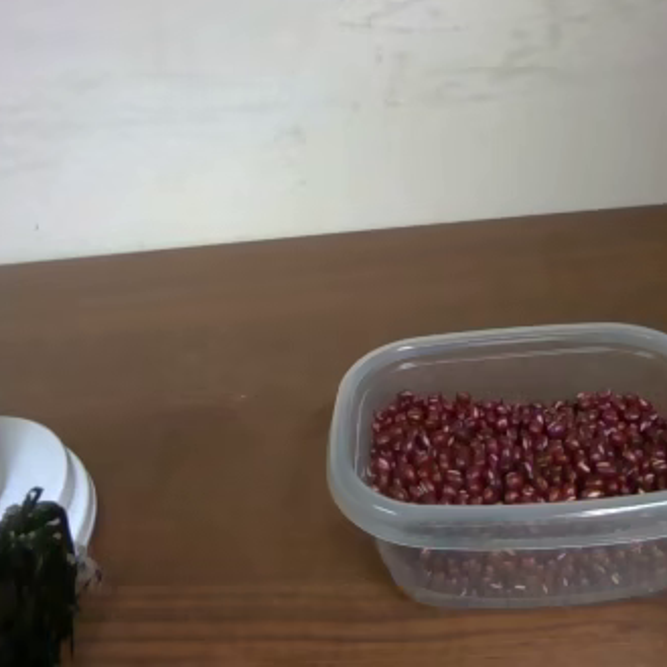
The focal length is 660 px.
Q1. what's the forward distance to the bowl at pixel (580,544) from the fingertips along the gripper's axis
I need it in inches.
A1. 3.6 in.

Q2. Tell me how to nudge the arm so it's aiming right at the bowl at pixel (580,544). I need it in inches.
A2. 2.3 in right and 3.6 in down.

